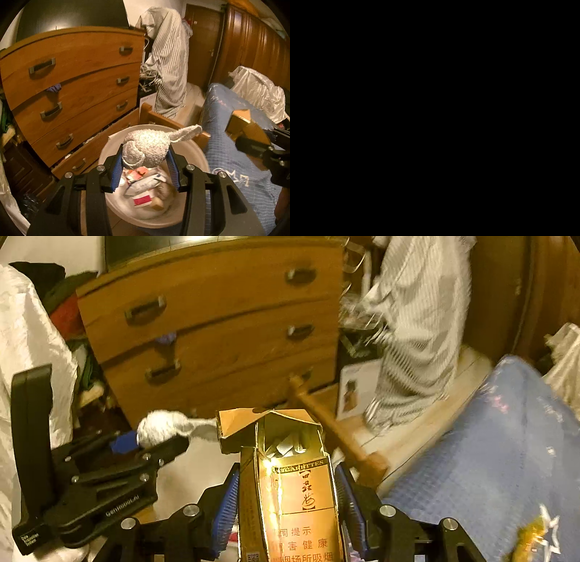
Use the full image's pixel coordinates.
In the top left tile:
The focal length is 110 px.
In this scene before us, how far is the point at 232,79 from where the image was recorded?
3.967 feet

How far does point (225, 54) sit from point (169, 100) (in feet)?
4.848

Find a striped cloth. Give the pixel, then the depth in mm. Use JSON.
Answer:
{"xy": [168, 64], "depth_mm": 1067}

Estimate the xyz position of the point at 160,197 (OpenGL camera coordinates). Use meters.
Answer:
(0.045, -0.246, -0.293)

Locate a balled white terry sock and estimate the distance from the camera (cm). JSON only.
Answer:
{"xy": [146, 148], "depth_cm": 9.2}

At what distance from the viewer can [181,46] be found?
1.089 meters

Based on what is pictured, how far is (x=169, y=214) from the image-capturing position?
0.674ft

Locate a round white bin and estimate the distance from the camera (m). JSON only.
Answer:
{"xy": [195, 156], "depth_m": 0.248}

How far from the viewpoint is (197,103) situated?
5.405 feet

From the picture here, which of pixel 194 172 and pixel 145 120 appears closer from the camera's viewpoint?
pixel 194 172

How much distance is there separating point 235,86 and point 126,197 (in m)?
1.698

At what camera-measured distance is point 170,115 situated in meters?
1.234

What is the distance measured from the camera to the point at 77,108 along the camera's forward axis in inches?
16.90

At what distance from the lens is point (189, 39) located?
74.20 inches

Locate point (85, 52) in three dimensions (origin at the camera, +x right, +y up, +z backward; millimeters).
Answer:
(-236, 268, -327)

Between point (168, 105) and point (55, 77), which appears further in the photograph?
point (168, 105)

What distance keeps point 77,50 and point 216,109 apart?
2.304ft

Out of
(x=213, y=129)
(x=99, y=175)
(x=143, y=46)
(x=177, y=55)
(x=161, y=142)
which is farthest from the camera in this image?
(x=177, y=55)

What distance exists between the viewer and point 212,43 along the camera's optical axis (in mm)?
1663

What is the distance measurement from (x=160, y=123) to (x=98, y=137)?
1.416 feet
